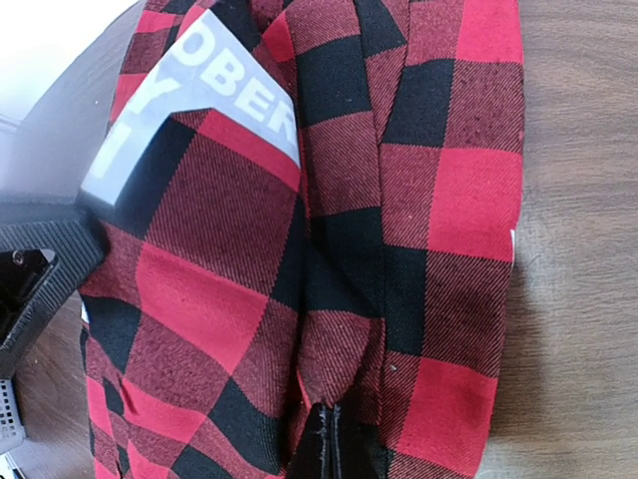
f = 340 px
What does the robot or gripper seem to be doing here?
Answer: Handling a piece of cloth, perhaps to fold or move it
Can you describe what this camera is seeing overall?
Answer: A red and black checked cloth with some pale lettering on it lies bunched in folds on a brown wood-grain surface. Dark gripper parts reach in from the left side and the bottom of the view. The upper left corner is bright and washed out.
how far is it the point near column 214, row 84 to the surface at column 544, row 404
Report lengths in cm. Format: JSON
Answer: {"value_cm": 15.7}
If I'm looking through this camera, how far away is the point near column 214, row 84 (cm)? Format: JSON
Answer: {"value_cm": 9.6}
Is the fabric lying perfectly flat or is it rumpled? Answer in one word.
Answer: Rumpled
